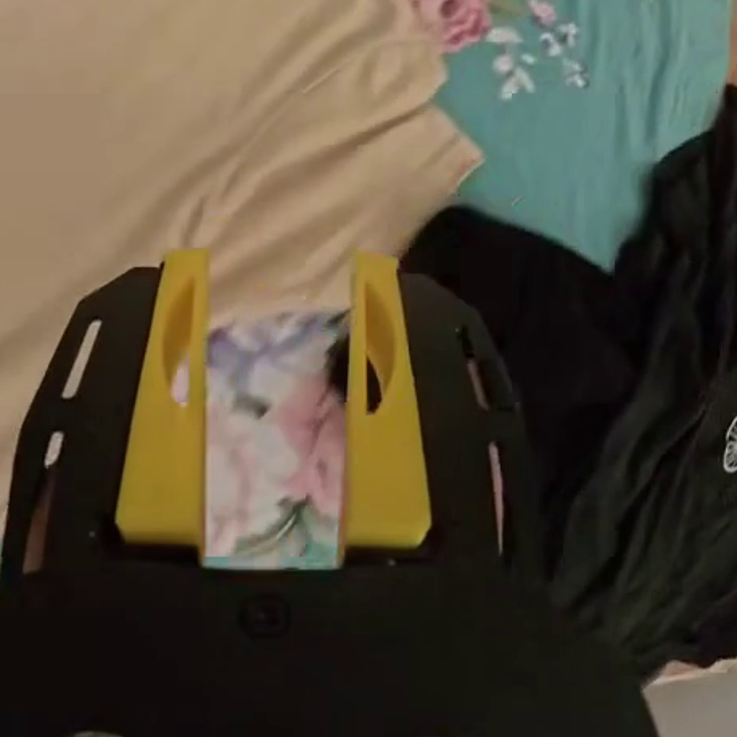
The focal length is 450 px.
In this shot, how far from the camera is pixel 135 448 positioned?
0.068m

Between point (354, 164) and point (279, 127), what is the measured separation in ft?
0.183

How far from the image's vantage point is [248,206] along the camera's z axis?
26.4cm

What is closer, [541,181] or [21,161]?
[21,161]

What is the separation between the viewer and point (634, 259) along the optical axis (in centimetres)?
35.4

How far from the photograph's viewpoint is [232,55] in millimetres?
231

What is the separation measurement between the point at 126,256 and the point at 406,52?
0.778 ft

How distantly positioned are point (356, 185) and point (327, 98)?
0.201 ft

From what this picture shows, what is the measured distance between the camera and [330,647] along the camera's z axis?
0.051 metres

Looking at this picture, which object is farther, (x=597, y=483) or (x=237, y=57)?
(x=597, y=483)

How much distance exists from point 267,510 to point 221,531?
0.039 meters

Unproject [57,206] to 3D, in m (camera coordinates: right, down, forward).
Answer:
(-0.195, -0.096, 0.226)

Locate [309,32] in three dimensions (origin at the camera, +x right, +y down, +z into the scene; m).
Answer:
(-0.029, -0.217, 0.241)

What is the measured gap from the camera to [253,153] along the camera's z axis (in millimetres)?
254

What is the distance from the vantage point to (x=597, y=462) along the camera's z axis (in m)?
0.325

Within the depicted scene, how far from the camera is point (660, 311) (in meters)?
0.339

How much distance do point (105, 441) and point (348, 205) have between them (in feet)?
0.816

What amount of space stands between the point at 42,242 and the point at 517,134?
0.348 m

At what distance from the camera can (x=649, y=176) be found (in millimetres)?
355

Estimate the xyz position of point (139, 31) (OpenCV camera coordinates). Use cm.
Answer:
(-14.0, -21.2, 20.7)
